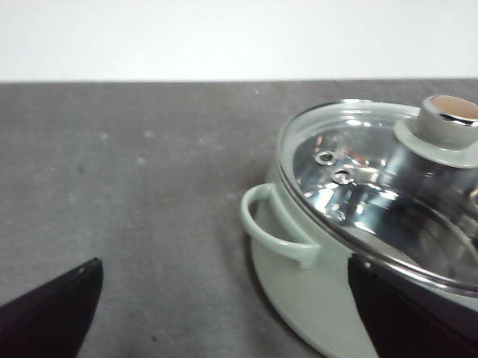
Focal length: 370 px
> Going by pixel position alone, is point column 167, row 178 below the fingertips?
no
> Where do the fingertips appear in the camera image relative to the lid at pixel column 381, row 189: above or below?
below
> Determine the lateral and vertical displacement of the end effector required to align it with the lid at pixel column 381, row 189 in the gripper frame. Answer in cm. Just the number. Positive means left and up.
[-18, -7]
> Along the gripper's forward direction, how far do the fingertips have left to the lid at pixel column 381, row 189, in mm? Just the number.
276
